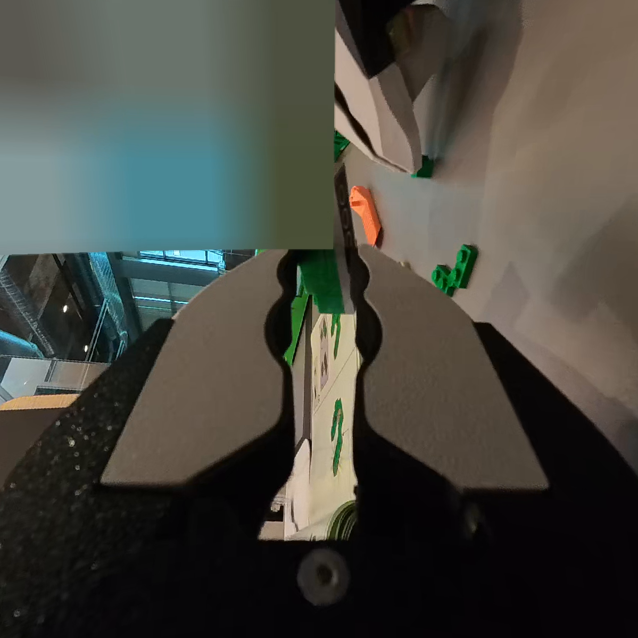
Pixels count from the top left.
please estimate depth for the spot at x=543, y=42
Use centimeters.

13.2 centimetres

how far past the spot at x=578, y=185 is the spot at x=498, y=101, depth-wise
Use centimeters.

4.2 centimetres

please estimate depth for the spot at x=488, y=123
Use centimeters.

16.2 centimetres

